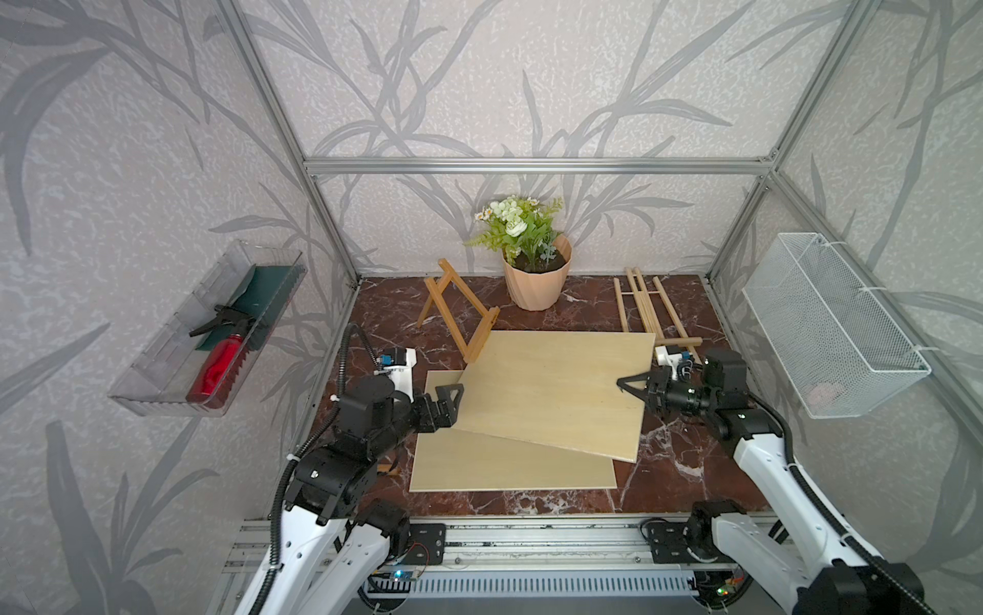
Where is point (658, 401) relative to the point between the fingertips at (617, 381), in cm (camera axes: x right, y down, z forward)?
5.5, 2.2, -7.4
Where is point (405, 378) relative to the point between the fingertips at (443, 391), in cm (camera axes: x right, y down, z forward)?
-4.5, -4.2, -9.1
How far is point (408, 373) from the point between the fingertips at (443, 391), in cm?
11.0
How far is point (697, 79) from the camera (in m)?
0.83
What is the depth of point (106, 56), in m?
0.52
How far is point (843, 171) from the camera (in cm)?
78.7
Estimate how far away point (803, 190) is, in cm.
89.1
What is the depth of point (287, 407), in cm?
93.3
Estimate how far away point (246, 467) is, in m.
0.79
